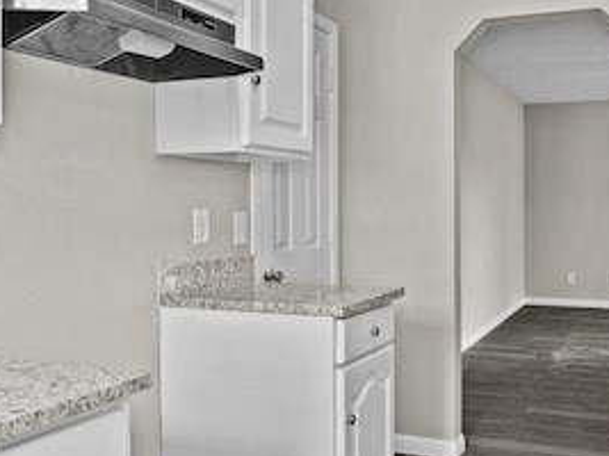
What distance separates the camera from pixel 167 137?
2.28 metres

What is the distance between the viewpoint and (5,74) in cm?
185

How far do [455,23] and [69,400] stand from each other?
255 centimetres

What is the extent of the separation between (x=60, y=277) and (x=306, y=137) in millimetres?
917

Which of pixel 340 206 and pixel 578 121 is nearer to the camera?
pixel 340 206

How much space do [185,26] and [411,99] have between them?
176 centimetres

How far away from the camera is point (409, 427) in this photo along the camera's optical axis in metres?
3.31

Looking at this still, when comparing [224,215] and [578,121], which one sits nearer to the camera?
[224,215]

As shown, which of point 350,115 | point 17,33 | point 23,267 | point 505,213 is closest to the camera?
point 17,33

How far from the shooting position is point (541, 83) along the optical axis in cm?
632

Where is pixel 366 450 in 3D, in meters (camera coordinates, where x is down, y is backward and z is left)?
(0.70, -2.25, -0.20)

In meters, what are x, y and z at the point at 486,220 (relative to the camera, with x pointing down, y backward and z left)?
(-0.07, -6.19, -1.65)

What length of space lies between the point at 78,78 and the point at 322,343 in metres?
0.98

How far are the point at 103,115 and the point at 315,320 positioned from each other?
2.73 feet

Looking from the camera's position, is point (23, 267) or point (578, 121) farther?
point (578, 121)

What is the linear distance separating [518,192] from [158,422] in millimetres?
5838

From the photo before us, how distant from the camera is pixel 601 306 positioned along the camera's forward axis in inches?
283

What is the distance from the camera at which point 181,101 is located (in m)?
2.25

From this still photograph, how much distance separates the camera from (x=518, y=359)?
16.5ft

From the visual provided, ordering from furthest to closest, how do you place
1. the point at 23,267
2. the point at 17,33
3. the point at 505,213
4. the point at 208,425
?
the point at 505,213 → the point at 208,425 → the point at 23,267 → the point at 17,33

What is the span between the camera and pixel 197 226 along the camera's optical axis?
2.49m

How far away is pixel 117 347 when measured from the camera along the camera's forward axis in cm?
217

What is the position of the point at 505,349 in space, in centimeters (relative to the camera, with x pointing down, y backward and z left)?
(95, -537, -157)
